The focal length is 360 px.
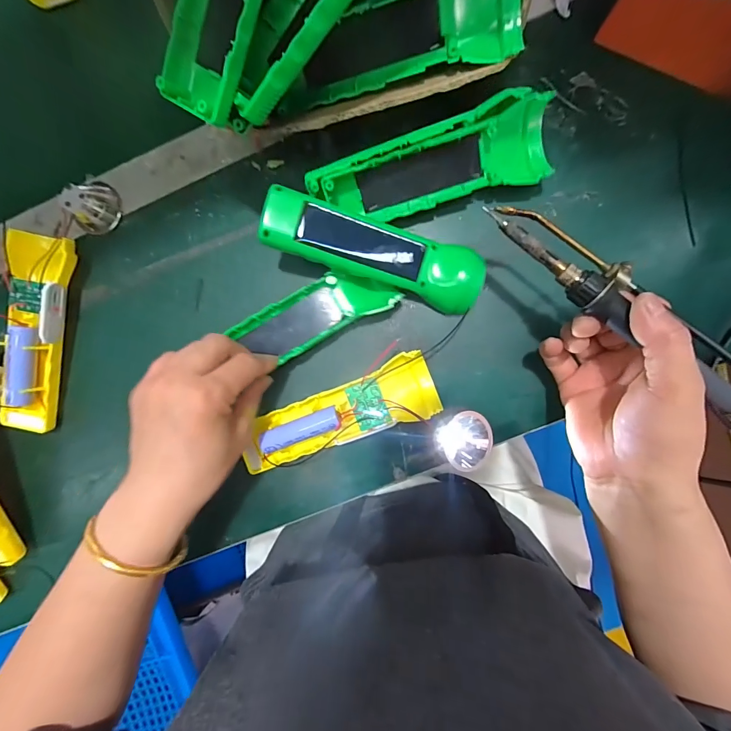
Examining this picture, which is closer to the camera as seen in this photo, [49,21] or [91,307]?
[91,307]

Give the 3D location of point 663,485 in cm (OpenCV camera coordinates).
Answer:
(16.3, 6.6, 19.7)

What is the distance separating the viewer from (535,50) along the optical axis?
0.934ft

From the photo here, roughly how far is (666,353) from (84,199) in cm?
41.8

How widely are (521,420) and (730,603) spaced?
15.5cm

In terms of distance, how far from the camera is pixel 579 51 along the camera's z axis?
0.917 ft

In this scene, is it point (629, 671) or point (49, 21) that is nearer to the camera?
point (629, 671)

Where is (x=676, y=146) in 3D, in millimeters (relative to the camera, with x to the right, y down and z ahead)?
(239, -168, 277)

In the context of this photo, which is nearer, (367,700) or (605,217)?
(367,700)

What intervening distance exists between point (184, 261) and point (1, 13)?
48.0 centimetres

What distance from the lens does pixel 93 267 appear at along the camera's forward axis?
316 millimetres

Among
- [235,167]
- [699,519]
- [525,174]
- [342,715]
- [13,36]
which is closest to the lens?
[342,715]

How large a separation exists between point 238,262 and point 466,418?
227 mm

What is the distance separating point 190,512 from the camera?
0.223m

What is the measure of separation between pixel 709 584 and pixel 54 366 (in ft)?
1.615

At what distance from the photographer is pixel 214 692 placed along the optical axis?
0.209m

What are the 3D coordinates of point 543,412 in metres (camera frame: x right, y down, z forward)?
(0.144, 0.038, 0.292)

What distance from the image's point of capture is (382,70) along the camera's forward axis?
0.241 m

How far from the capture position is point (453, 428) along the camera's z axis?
0.915 feet

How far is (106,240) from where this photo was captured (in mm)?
315

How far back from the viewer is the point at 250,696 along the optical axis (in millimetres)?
193

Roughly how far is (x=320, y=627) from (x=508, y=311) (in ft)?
0.848

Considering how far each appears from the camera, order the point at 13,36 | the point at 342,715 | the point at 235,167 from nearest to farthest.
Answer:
the point at 342,715
the point at 235,167
the point at 13,36
